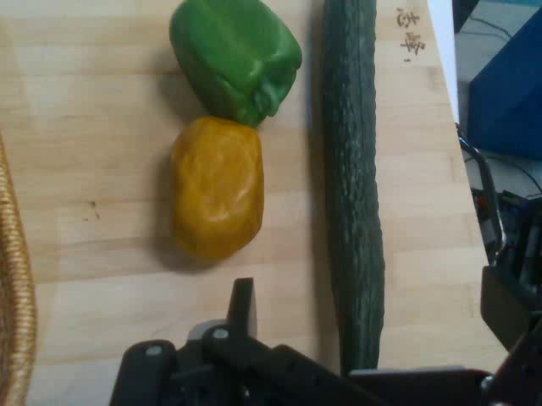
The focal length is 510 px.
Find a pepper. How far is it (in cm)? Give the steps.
Location: (238, 54)
Edges: (190, 81), (285, 24)
Size in the image = √((285 − 190)² + (81 − 24)²) = 111 px
Real size ≈ 7.0 cm
Depth = focal length × real size / size in the image = 510 × 7.0 / 111 = 32.2 cm
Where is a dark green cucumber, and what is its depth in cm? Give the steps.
Location: (349, 105)
Edges: (326, 187), (376, 186)
Size in the image = √((376 − 326)² + (187 − 186)²) = 50 px
Real size ≈ 3.1 cm
Depth = focal length × real size / size in the image = 510 × 3.1 / 50 = 31.6 cm
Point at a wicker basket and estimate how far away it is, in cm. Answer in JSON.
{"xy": [18, 302], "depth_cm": 27.2}
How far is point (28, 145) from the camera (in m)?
0.333
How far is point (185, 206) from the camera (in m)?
0.282
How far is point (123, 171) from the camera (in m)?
0.337
